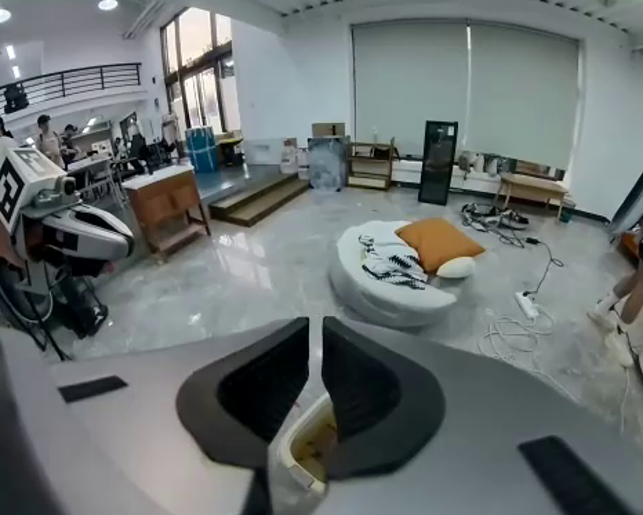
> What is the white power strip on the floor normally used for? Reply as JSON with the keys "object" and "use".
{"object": "power strip", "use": "supplying electricity to several plugged-in devices from one outlet"}
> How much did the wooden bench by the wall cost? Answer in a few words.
Can't tell from the photo.
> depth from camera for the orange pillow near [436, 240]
about 4.0 feet
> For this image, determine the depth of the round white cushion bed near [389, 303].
about 3.4 feet
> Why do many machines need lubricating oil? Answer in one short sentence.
Oil reduces friction and wear between moving parts.
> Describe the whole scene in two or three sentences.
This is a large, bright indoor space with white walls, a shiny grey floor and tall windows, some covered by blinds. Furniture, boxes and cables are spread around the room, with a soft round seat near the middle and robotic equipment on the left. A few people can be seen towards the edges, and a black two-fingered gripper is in the foreground.
